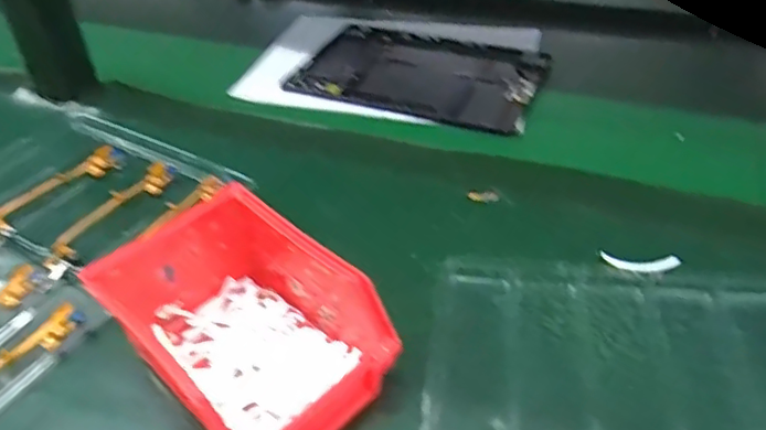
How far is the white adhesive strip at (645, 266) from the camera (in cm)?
42.1
